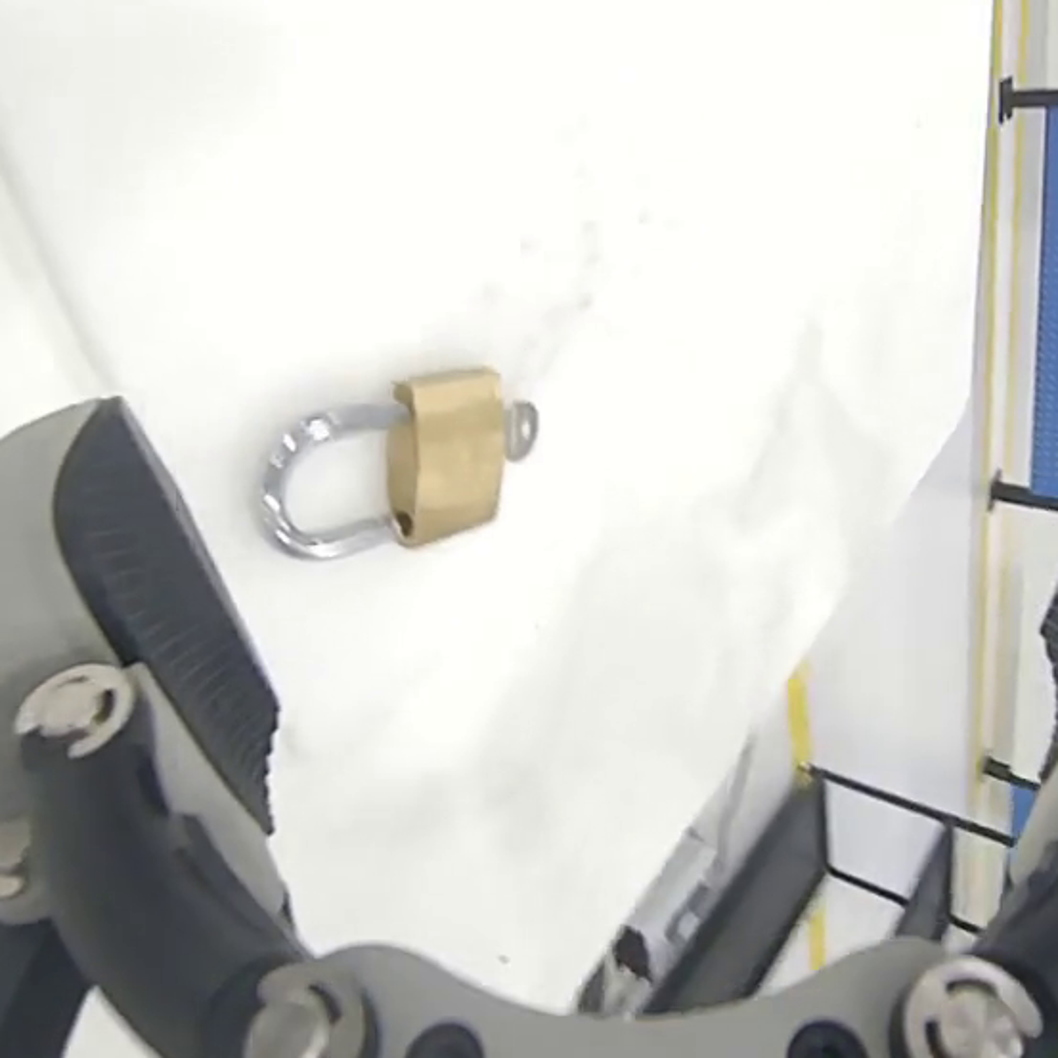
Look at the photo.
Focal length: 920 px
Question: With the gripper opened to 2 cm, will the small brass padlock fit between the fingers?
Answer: No.

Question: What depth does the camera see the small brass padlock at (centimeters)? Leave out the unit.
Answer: 24.8

